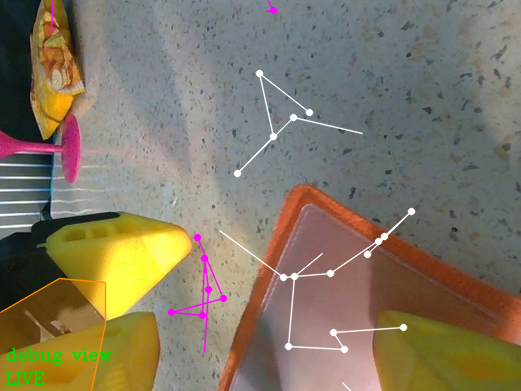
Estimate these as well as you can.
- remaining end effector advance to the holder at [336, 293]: 2.1 cm
